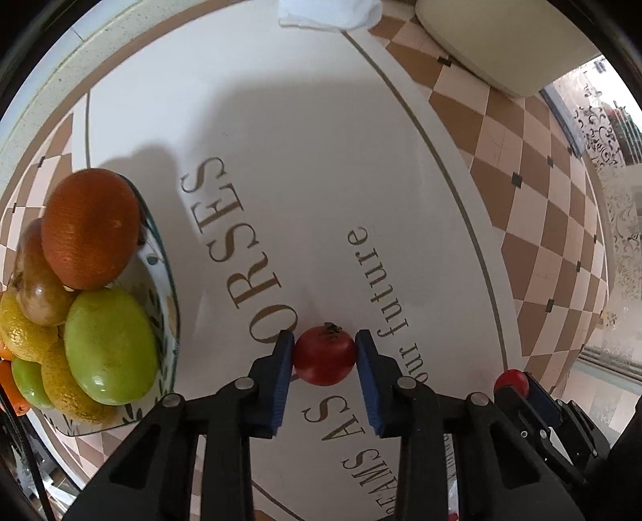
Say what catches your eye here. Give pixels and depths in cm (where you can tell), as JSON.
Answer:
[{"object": "green apple", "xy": [110, 344]}, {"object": "fruit plate", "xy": [160, 276], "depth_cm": 10.2}, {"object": "small red tomato", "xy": [323, 358], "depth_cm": 10.8}, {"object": "cream utensil holder", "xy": [501, 40]}, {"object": "crumpled white tissue", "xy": [325, 12]}]

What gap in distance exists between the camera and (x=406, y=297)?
0.454 ft

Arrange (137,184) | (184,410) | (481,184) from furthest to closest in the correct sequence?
(481,184), (137,184), (184,410)

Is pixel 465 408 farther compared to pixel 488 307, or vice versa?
pixel 488 307

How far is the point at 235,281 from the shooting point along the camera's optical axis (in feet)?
0.421

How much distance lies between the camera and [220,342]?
0.129 m

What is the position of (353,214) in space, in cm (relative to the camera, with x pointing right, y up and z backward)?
(1.7, 3.2, -13.3)

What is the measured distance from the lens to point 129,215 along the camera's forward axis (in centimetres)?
7.8

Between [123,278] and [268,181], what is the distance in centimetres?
10.6

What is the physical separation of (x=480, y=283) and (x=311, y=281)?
115 millimetres

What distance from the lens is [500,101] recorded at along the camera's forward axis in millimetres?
140

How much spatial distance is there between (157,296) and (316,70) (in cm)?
17.2

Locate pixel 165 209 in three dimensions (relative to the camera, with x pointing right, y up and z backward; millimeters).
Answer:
(-94, 38, -121)

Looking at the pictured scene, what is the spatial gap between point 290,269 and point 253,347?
0.162ft

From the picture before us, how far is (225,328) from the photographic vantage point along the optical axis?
0.129 metres

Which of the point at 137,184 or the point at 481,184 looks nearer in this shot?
the point at 137,184

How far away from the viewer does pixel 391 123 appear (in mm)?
132

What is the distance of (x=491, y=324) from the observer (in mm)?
147
